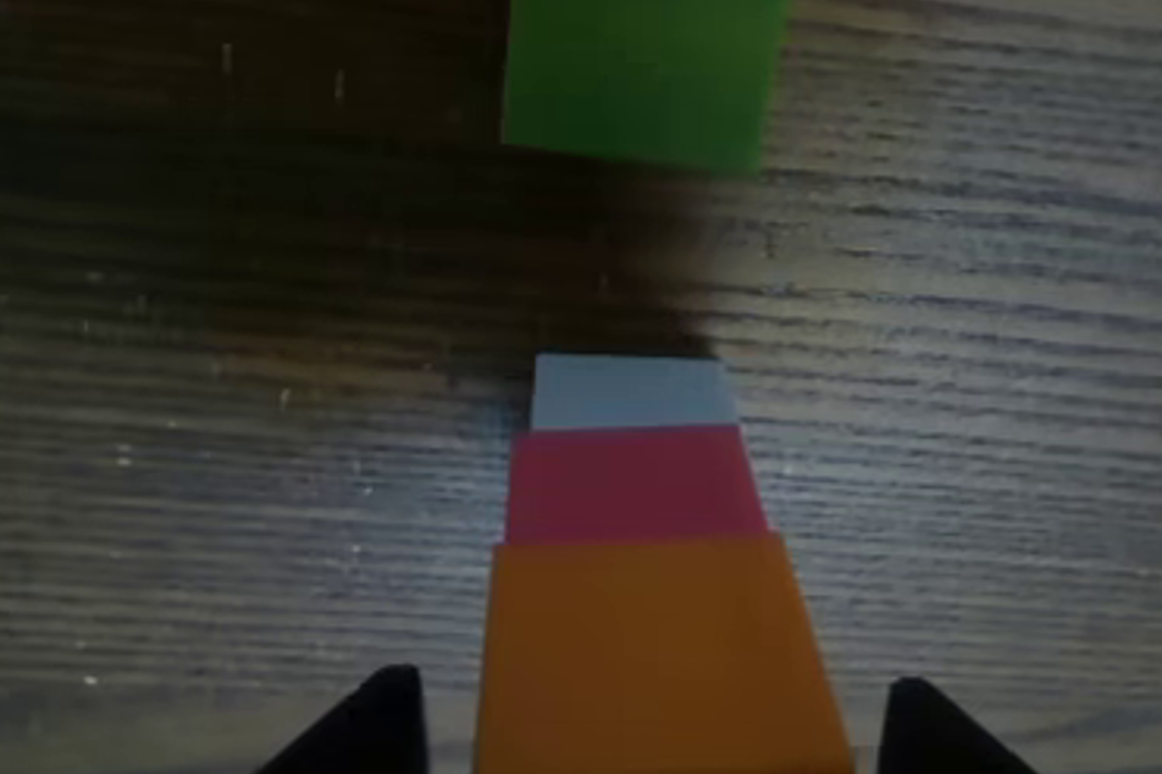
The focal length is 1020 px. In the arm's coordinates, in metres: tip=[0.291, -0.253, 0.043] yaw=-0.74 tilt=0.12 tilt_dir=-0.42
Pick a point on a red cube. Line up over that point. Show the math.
Red cube: at (634, 484)
Going straight down, the gripper lands at: (609, 453)
Gap right in the image ~ 0.000 m
Gap up in the image ~ 0.018 m, after correcting for the viewing angle (in raw pixels, the point is below the landing spot)
Image right, in the arm's axes = (cos(yaw), sin(yaw)) = (cos(-0.74), sin(-0.74)) = (0.738, -0.674)
Image up, in the arm's axes = (-sin(yaw), cos(yaw)) = (0.674, 0.738)
Move = gap right * image right + gap up * image up = 0.000 * (0.738, -0.674) + 0.018 * (0.674, 0.738) = (0.012, 0.013) m
New position = tip + move = (0.291, -0.253) + (0.012, 0.013) = (0.303, -0.240) m
Distance to move = sqrt(0.012**2 + 0.013**2) = 0.018 m
Lined up before moving (within 0.02 m)? 0.018 < 0.02, so yes
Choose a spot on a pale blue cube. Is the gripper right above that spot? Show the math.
Pale blue cube: at (634, 396)
Going straight down, the gripper lands at: (609, 453)
Gap right in the image ~ 0.003 m
Gap up in the image ~ 0.015 m
Image right, in the arm's axes = (cos(yaw), sin(yaw)) = (cos(-0.74), sin(-0.74)) = (0.738, -0.674)
Image up, in the arm's axes = (-sin(yaw), cos(yaw)) = (0.674, 0.738)
Move = gap right * image right + gap up * image up = 0.003 * (0.738, -0.674) + 0.015 * (0.674, 0.738) = (0.012, 0.009) m
New position = tip + move = (0.291, -0.253) + (0.012, 0.009) = (0.303, -0.244) m
Distance to move = sqrt(0.012**2 + 0.009**2) = 0.015 m
Lined up (within 0.02 m)? 0.015 < 0.02, so yes
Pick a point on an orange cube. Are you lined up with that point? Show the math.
Orange cube: at (662, 731)
Going straight down, the gripper lands at: (609, 453)
Gap right in the image ~ -0.001 m
Gap up in the image ~ 0.018 m, after correcting for the viewing angle (in raw pixels, the point is below the landing spot)
Image right, in the arm's axes = (cos(yaw), sin(yaw)) = (cos(-0.74), sin(-0.74)) = (0.738, -0.674)
Image up, in the arm's axes = (-sin(yaw), cos(yaw)) = (0.674, 0.738)
Move = gap right * image right + gap up * image up = -0.001 * (0.738, -0.674) + 0.018 * (0.674, 0.738) = (0.011, 0.014) m
New position = tip + move = (0.291, -0.253) + (0.011, 0.014) = (0.302, -0.239) m
Distance to move = sqrt(0.011**2 + 0.014**2) = 0.018 m
Lined up (within 0.02 m)? 0.018 < 0.02, so yes
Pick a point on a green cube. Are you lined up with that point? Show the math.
Green cube: at (653, 17)
Going straight down, the gripper lands at: (609, 453)
Gap right in the image ~ 0.001 m
Gap up in the image ~ 0.062 m
Image right, in the arm's axes = (cos(yaw), sin(yaw)) = (cos(-0.74), sin(-0.74)) = (0.738, -0.674)
Image up, in the arm's axes = (-sin(yaw), cos(yaw)) = (0.674, 0.738)
Move = gap right * image right + gap up * image up = 0.001 * (0.738, -0.674) + 0.062 * (0.674, 0.738) = (0.043, 0.045) m
New position = tip + move = (0.291, -0.253) + (0.043, 0.045) = (0.334, -0.208) m
Distance to move = sqrt(0.043**2 + 0.045**2) = 0.062 m
Lined up (within 0.02 m)? 0.062 >= 0.02, so no
